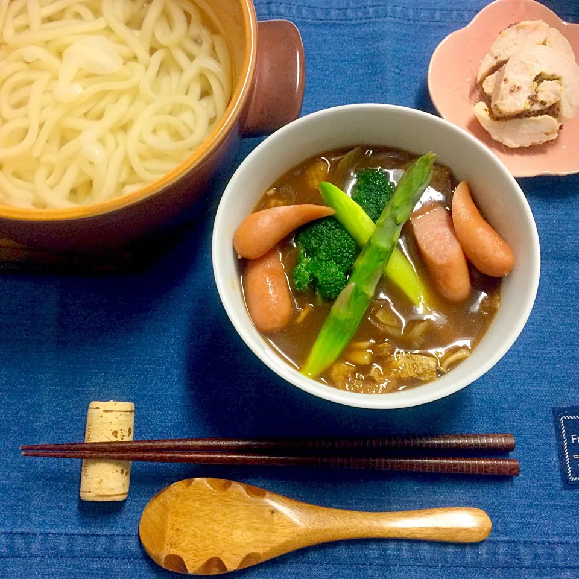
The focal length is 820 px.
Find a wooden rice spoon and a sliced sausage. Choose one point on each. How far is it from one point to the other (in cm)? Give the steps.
Wooden rice spoon: at (274, 526), depth ≈ 36.1 cm
Sliced sausage: at (273, 227), depth ≈ 34.7 cm
Difference across the image ≈ 13.1 cm
Depth difference = 36.1 - 34.7 = 1.4 cm
Total distance = sqrt(difference across the image^2 + depth difference^2) = sqrt(13.1^2 + 1.4^2) = 13.2 cm
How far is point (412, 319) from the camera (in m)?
0.355
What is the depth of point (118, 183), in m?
0.355
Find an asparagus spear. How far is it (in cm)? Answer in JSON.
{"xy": [368, 270], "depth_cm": 34.4}
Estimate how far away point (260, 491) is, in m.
0.367
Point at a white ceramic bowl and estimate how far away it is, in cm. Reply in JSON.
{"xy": [412, 140], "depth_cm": 35.6}
